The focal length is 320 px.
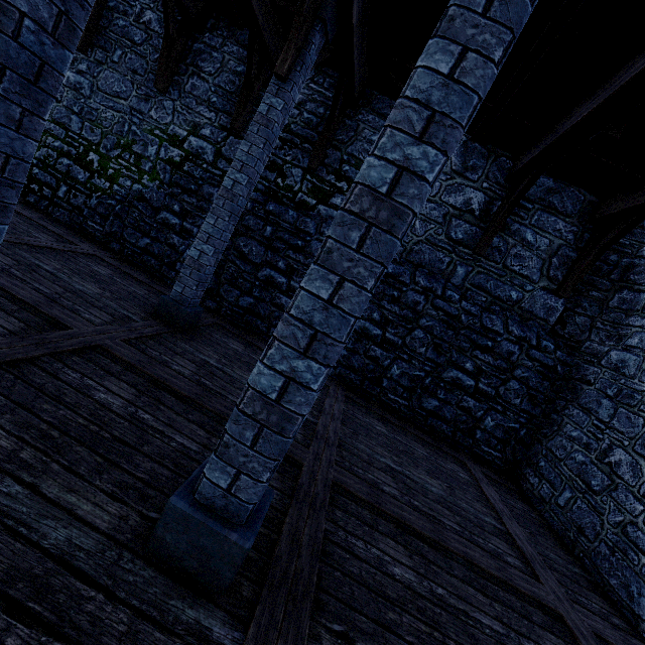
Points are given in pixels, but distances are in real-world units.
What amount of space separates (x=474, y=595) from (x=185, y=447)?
2.91m

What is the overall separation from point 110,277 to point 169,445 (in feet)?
15.1

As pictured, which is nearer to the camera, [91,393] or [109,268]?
[91,393]

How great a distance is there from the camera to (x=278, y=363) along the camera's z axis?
1.75m

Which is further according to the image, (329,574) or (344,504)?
(344,504)

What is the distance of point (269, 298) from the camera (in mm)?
7234

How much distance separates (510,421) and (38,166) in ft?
41.7

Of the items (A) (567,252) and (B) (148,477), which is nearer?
(B) (148,477)

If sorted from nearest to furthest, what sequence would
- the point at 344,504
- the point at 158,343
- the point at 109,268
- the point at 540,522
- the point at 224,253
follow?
the point at 344,504
the point at 158,343
the point at 540,522
the point at 109,268
the point at 224,253

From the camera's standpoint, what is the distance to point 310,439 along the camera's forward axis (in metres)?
4.08

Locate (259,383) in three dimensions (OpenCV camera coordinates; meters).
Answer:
(-0.35, 0.33, 1.77)

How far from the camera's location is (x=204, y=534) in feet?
5.92

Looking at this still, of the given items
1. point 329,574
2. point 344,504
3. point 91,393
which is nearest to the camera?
point 329,574

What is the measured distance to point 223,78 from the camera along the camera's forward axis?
746 centimetres

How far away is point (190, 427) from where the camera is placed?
10.2ft

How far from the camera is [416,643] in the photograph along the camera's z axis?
2.19m

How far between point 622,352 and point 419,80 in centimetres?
689

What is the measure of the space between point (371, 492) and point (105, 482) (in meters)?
2.59

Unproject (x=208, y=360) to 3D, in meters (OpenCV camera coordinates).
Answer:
(-1.69, 0.56, 4.76)

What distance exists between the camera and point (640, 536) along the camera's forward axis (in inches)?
166

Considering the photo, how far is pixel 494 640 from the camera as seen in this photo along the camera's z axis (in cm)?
255

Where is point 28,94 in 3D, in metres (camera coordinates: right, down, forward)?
(-1.82, -1.41, 2.00)

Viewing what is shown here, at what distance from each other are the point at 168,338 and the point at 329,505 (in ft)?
10.8
